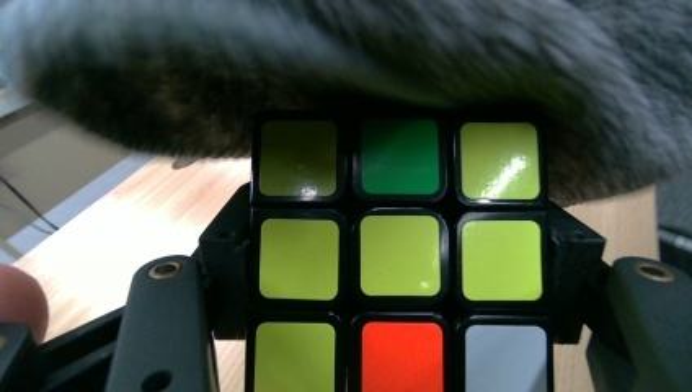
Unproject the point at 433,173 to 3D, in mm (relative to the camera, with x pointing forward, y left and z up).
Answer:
(75, -19, 5)

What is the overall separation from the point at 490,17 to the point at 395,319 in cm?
6.3

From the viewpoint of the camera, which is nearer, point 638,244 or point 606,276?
point 606,276

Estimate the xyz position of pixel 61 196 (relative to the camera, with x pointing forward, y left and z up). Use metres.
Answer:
(1.320, 1.069, -0.004)

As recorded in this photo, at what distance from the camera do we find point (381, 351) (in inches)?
2.83

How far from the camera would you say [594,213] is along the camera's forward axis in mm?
235

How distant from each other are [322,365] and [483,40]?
0.07m

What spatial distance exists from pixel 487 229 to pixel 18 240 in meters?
1.71

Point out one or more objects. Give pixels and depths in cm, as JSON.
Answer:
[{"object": "puzzle cube", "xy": [400, 252], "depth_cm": 7.4}, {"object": "grey cloth", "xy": [457, 56], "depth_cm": 7.3}]

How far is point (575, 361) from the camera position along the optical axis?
17.4 cm

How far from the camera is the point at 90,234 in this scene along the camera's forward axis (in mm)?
419

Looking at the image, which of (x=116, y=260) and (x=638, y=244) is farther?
(x=116, y=260)

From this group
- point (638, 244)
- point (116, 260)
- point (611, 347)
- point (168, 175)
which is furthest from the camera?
point (168, 175)

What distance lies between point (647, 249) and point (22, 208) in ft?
5.47

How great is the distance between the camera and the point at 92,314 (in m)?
0.31

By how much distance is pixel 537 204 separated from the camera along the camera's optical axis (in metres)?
0.07

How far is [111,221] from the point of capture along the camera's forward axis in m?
0.43

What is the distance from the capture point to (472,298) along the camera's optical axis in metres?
0.07
